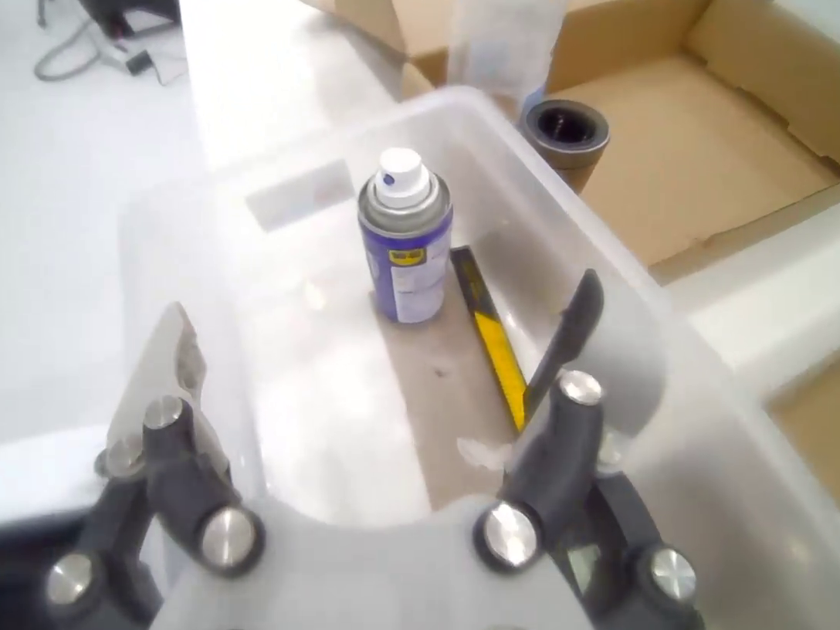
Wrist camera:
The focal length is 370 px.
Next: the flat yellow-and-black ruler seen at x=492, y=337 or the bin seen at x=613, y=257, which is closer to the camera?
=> The bin, by the look of it.
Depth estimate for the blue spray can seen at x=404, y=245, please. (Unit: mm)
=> Approximately 165 mm.
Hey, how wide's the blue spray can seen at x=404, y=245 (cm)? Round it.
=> Best guess: 4 cm.
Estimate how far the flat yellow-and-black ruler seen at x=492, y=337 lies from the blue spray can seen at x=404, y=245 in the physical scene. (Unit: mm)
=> Close to 94 mm.
